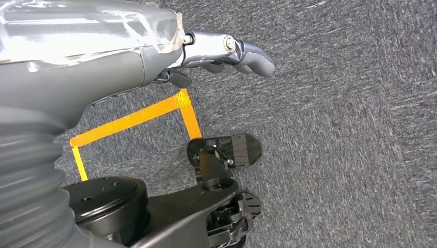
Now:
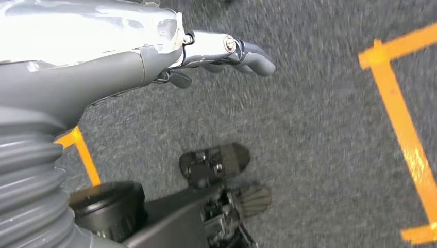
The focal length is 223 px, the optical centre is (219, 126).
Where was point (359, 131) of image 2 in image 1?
[367, 153]
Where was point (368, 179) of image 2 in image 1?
[367, 201]
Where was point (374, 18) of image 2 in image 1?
[406, 39]
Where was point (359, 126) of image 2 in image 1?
[367, 148]
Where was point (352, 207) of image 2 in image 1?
[346, 226]
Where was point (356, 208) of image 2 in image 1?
[349, 227]
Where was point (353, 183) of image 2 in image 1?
[351, 203]
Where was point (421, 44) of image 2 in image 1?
out of view
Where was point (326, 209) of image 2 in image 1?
[319, 223]
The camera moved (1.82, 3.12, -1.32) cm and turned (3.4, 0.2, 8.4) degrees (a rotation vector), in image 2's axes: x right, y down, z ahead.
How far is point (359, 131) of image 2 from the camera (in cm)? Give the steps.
In image 1: (367, 153)
Lens distortion: small
Corrected for the turn = (367, 153) rotated by (-3.4, -0.2, -8.4) degrees = (370, 144)
Disparity in y = 144 - 131 = 13 px
Pixels from centre = 144 - 126 = 18 px
Depth = (focal length * move down - pixels from centre * move ahead) / disparity = (223 * 3.12 - 18 * (-1.32)) / 13 = (695.76 - (-23.76)) / 13 = 719.52 / 13 = 55.3 cm
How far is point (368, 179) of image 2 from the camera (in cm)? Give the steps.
In image 1: (367, 201)
Lens distortion: small
Corrected for the turn = (367, 201) rotated by (-3.4, -0.2, -8.4) degrees = (379, 193)
Disparity in y = 193 - 179 = 14 px
Pixels from centre = 193 - 126 = 67 px
Depth = (focal length * move down - pixels from centre * move ahead) / disparity = (223 * 3.12 - 67 * (-1.32)) / 14 = (695.76 - (-88.44)) / 14 = 784.2 / 14 = 56.0 cm
